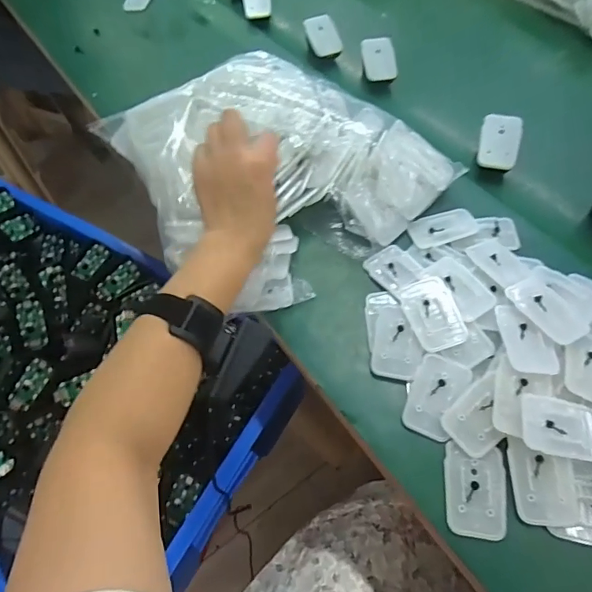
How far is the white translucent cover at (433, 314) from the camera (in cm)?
42.7
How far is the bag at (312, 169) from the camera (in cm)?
50.9
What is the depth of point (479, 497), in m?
0.354
